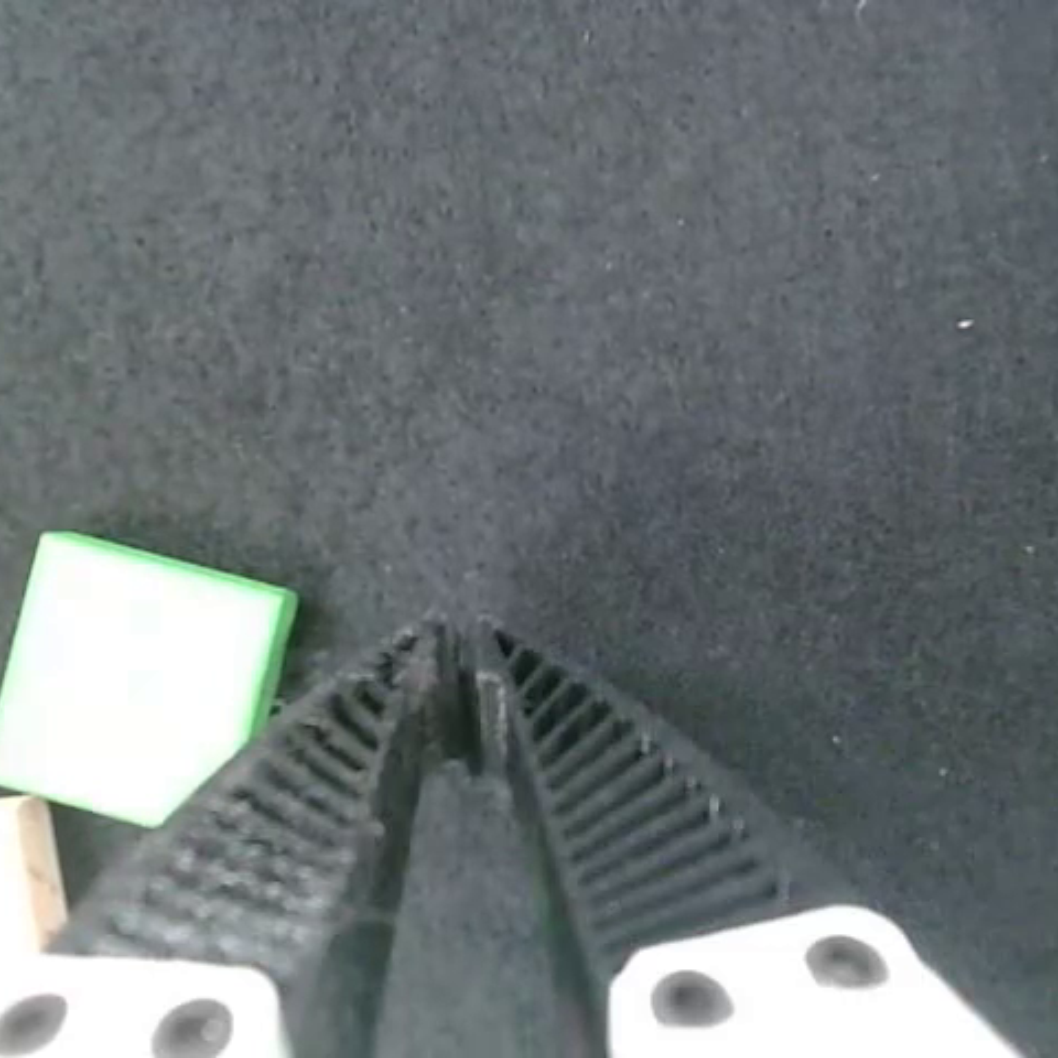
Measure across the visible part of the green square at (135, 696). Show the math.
Actual span ≈ 3.6 cm
Edge pixels: (104, 814), (172, 558)
Span in the image = √((172 − 104)² + (814 − 558)²) = 265 px
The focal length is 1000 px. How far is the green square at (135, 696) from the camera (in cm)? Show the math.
Depth = focal length × actual span ÷ span in the image = 1000 × 3.6 ÷ 265 = 13.6 cm
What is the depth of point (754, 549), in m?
0.140
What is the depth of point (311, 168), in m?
0.145
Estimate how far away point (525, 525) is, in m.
0.142
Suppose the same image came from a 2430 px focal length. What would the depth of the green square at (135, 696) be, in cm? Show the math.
Depth = focal length × actual span ÷ span in the image = 2430 × 3.6 ÷ 265 = 33.0 cm
